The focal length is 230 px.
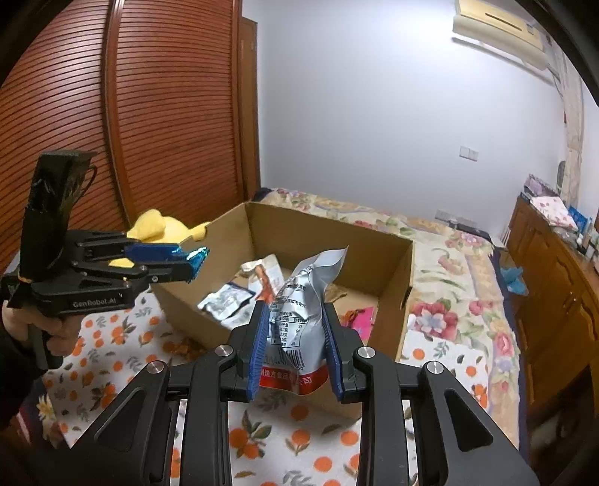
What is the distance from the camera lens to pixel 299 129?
1939 mm

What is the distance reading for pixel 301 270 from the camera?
13.2 centimetres

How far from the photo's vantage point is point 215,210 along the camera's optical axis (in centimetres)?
117.3

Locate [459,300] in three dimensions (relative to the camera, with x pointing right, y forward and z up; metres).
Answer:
(0.629, 0.692, -0.199)

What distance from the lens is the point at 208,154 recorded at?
101.4 centimetres

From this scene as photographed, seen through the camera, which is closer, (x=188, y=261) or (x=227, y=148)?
(x=188, y=261)

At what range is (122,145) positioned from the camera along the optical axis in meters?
0.60

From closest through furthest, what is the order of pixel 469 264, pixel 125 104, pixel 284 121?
pixel 125 104 → pixel 469 264 → pixel 284 121

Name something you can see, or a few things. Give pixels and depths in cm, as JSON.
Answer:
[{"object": "silver foil snack bag", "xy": [304, 298], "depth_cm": 11.6}]

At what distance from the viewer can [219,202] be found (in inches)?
46.81

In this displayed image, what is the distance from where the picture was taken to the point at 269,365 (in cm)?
11.2

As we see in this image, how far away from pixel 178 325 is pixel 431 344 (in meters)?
0.38

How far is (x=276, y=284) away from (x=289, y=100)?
2011mm

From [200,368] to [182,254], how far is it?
0.17 metres

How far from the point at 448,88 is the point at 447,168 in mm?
684

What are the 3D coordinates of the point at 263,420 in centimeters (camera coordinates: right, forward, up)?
(-3.5, 21.4, -20.3)

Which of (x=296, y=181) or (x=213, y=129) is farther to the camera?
(x=296, y=181)

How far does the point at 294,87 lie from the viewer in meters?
1.72
